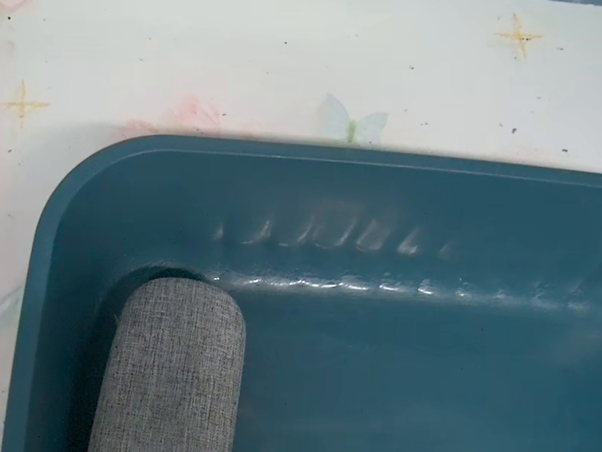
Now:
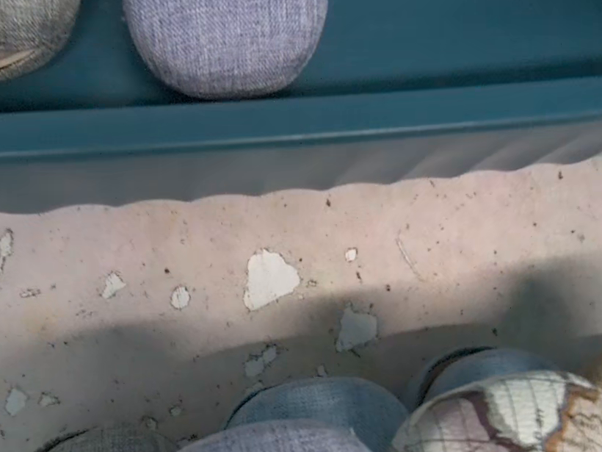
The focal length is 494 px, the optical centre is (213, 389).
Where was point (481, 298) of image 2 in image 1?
out of view
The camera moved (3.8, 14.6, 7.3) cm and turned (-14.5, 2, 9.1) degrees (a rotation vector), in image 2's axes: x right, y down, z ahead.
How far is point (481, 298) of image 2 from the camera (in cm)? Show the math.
Same point in image 1: out of view, so can't triangulate
Estimated depth: about 17.8 cm
